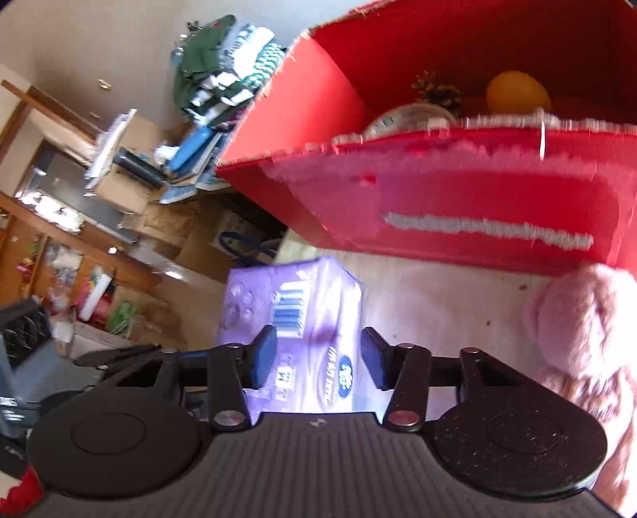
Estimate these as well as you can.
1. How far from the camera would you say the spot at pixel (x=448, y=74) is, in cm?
The camera is 23.1 cm from the spot at pixel (x=448, y=74).
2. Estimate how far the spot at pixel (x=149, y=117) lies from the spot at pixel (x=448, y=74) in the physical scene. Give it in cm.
roughly 153.7 cm
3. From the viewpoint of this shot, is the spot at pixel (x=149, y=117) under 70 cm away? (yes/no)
No
